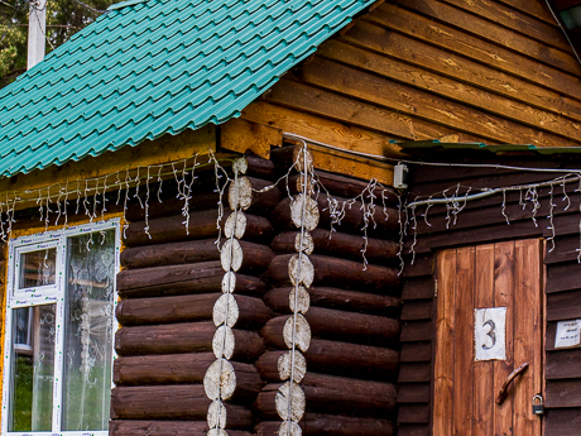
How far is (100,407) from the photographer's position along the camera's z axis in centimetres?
957

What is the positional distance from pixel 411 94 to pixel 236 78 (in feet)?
6.15

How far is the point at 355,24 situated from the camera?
9559 mm

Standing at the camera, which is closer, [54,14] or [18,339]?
[18,339]

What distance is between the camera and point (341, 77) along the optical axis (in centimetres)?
933

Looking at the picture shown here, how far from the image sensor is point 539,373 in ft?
26.8

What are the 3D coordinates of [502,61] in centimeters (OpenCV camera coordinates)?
(205, -151, 1068)

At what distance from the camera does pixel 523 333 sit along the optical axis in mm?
8374

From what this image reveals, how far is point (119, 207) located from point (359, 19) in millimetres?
2647

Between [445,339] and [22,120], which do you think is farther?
[22,120]

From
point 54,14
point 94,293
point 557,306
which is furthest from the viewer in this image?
point 54,14

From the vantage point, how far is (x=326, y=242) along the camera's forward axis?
29.4 ft

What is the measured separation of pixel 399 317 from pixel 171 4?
16.8 feet

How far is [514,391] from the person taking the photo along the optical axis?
27.3 ft

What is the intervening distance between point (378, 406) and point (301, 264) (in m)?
1.41

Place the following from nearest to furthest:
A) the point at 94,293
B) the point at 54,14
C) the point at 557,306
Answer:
1. the point at 557,306
2. the point at 94,293
3. the point at 54,14

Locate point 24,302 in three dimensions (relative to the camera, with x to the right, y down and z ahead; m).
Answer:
(-2.51, 0.80, 10.41)

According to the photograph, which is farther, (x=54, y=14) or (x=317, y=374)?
(x=54, y=14)

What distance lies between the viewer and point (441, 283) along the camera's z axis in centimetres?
911

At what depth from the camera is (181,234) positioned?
906 centimetres

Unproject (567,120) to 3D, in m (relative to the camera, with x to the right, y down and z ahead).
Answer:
(2.82, -0.99, 11.19)

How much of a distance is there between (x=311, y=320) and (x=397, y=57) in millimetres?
2621

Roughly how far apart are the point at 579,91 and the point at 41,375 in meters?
6.12
